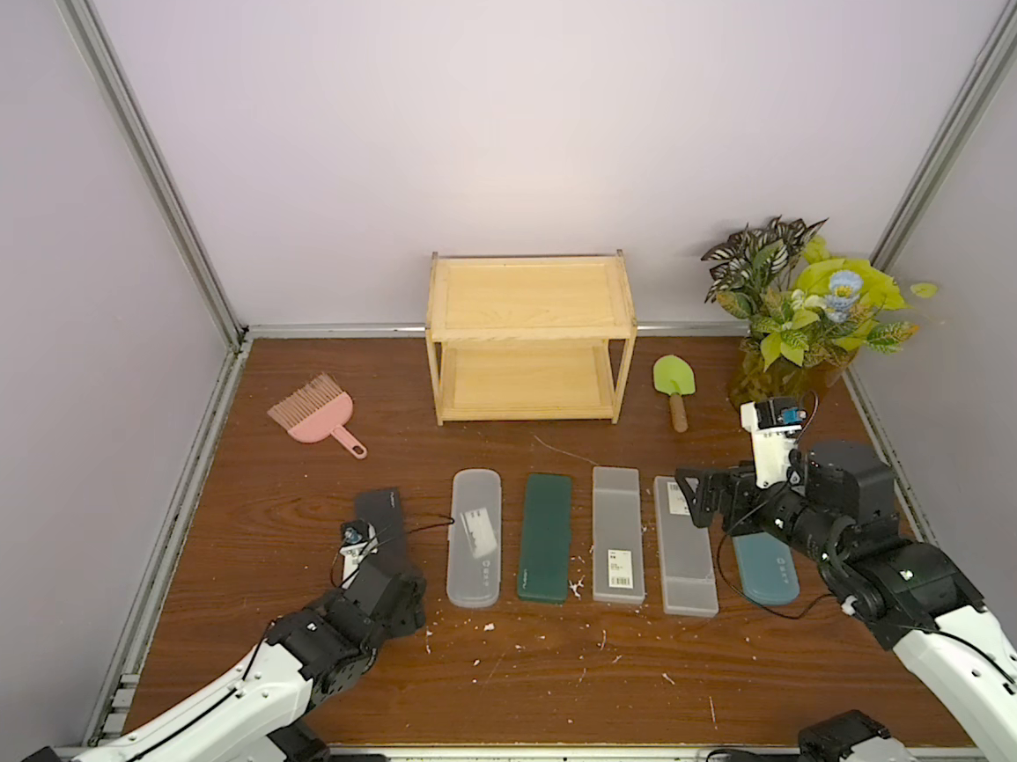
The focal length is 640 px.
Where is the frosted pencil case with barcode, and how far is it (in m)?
(616, 491), 0.988 m
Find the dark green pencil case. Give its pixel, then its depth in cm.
(544, 567), 90.4 cm
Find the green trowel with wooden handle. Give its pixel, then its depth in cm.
(674, 377), 115.7 cm
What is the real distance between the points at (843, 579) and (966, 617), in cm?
8.5
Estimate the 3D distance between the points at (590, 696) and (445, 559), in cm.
26.7
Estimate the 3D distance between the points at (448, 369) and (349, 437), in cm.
21.5
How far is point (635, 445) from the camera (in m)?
1.08
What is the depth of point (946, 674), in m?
0.47
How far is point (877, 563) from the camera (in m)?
0.52
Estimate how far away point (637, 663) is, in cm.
84.6
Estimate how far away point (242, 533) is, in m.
0.97
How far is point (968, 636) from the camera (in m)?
0.48
